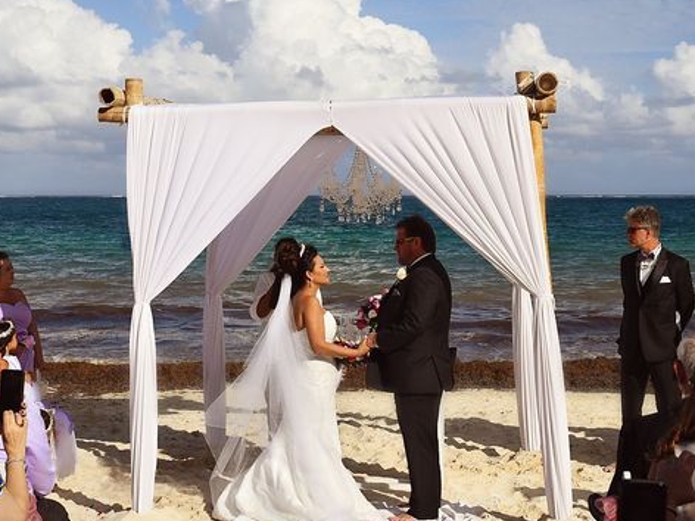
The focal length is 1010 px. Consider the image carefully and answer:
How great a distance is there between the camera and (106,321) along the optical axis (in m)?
19.1

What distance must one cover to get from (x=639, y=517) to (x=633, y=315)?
4912 millimetres

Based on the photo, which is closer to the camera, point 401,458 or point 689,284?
point 689,284

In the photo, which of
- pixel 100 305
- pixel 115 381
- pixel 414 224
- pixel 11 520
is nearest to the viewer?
pixel 11 520

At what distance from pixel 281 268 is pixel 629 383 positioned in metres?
2.38

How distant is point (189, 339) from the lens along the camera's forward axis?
16853 mm

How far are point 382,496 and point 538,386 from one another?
1449mm

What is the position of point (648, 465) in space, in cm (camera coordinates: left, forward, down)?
(-113, 376, 77)

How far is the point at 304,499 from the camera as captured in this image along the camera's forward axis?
6014 mm

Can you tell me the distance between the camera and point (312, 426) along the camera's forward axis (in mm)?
6141

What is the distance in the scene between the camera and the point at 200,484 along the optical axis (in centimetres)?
700

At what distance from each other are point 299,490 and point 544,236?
82.8 inches

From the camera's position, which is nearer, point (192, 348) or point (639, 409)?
point (639, 409)

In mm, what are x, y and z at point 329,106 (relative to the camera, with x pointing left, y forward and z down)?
(110, 6023, -916)

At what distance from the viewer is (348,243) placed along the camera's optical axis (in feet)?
120

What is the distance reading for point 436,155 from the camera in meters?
5.89

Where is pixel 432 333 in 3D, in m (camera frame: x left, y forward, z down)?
(-0.50, 5.94, 0.43)

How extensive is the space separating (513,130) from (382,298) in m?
1.36

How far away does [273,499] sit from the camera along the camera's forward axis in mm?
6060

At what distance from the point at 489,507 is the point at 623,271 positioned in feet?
5.74

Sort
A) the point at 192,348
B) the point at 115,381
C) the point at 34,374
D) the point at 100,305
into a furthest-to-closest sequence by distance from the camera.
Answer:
the point at 100,305
the point at 192,348
the point at 115,381
the point at 34,374

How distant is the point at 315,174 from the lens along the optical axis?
24.4ft

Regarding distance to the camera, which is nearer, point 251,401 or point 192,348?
point 251,401
